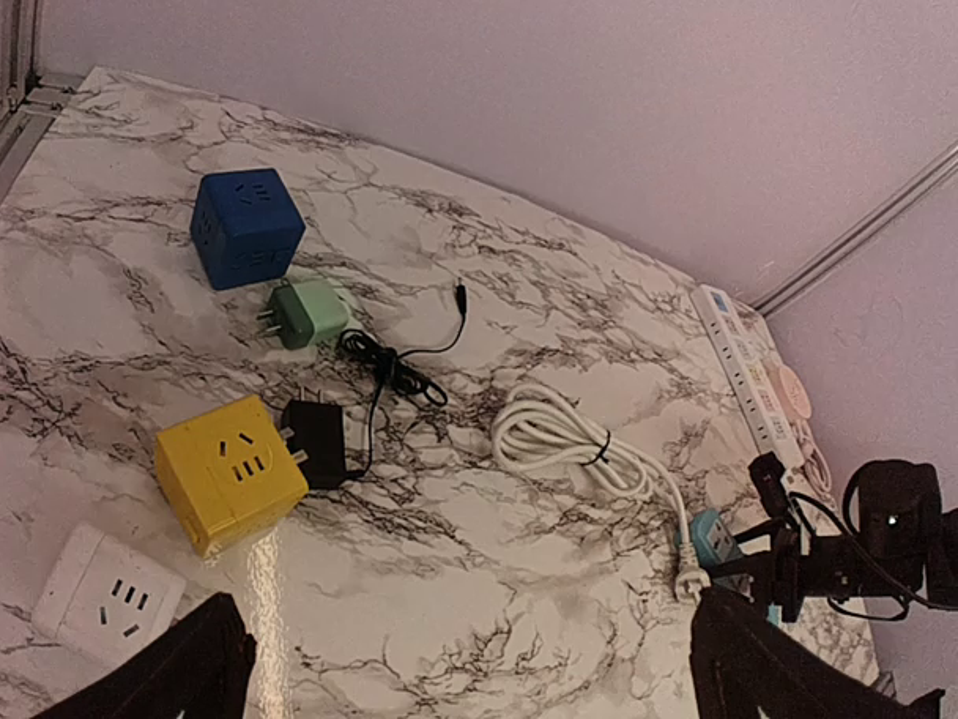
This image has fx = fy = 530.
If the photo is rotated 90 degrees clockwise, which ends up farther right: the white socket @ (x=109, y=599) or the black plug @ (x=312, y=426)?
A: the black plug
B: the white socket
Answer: A
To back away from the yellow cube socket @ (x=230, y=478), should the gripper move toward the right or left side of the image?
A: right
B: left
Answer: A
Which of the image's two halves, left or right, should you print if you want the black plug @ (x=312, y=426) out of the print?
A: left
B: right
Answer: B
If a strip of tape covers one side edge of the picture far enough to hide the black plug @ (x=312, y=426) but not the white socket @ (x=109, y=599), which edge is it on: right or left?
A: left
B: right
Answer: B
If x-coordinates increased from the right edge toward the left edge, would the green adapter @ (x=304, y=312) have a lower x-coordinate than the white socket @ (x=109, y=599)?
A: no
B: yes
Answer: B
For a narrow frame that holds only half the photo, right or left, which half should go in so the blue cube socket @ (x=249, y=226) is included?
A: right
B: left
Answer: B
